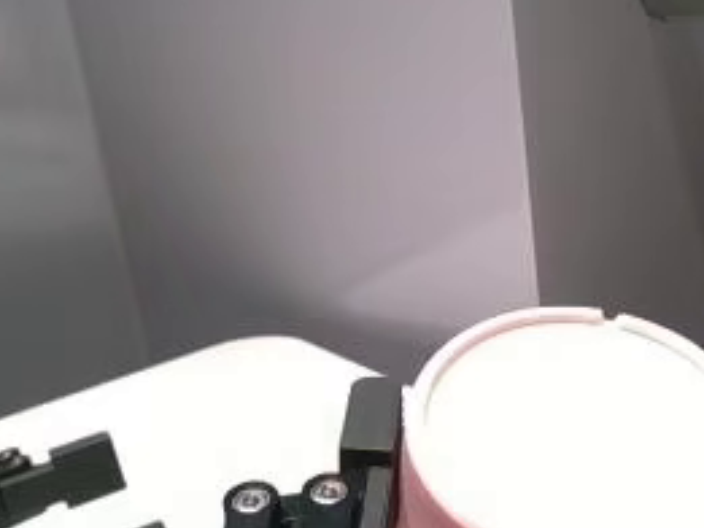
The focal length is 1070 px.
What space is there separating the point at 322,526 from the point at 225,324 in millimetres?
801

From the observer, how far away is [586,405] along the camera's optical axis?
6.47 inches

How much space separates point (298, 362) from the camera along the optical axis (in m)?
0.748

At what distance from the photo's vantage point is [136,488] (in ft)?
2.005

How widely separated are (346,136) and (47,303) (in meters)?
0.403

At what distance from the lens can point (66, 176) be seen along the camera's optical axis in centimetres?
98.2

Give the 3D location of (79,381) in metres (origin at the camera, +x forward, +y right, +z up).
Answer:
(1.036, -0.251, -0.110)

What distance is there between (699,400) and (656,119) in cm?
56.6

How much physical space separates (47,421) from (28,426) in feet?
0.038

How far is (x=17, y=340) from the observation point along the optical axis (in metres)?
0.993

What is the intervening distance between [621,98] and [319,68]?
0.203 metres

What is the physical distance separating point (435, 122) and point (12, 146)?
0.447 metres

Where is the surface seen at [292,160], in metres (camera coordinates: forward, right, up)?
(0.783, -0.041, 0.074)

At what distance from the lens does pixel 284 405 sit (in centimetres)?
68.7

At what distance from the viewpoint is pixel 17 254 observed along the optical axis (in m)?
0.975

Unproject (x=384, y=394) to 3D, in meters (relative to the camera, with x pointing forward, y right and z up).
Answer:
(0.177, 0.006, -0.022)

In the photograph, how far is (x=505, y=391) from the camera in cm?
16.7

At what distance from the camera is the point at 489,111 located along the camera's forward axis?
619 mm
